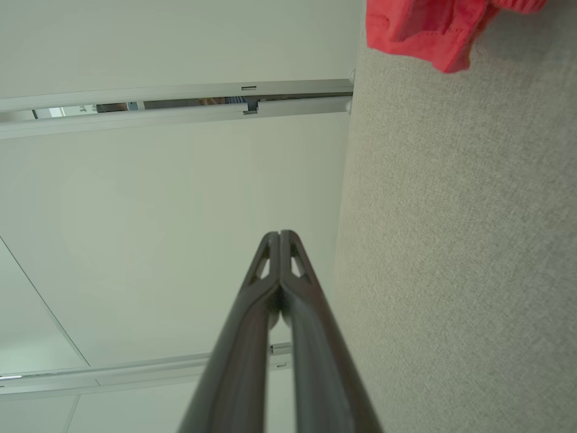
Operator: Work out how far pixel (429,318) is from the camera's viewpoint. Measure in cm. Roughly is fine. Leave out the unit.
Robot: 24
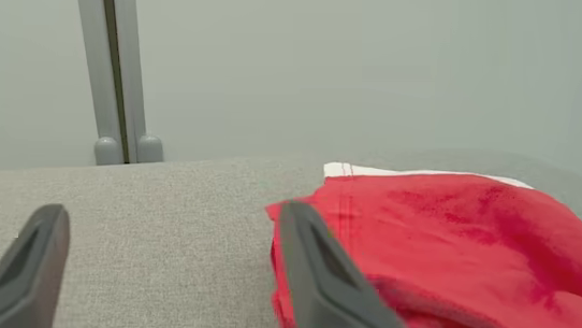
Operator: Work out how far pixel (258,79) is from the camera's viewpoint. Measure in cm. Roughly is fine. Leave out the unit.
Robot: 82
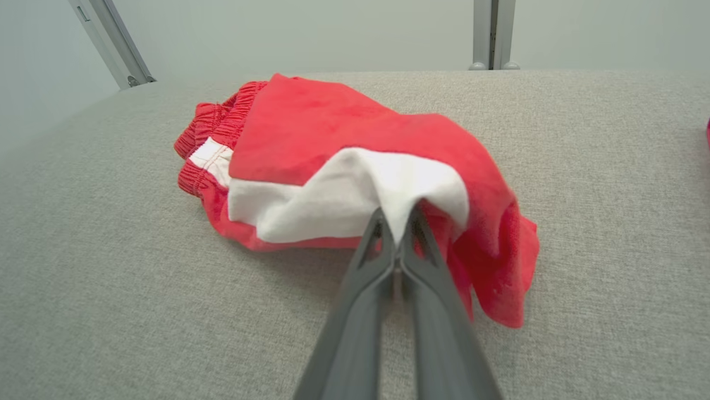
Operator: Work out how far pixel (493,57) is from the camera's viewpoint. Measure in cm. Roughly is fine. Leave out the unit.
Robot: 74
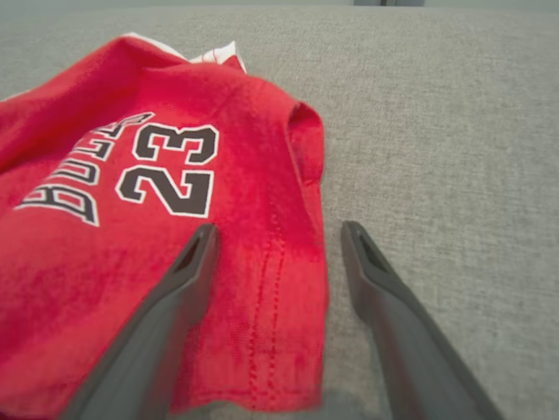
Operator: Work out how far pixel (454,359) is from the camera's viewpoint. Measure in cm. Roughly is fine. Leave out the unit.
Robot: 6
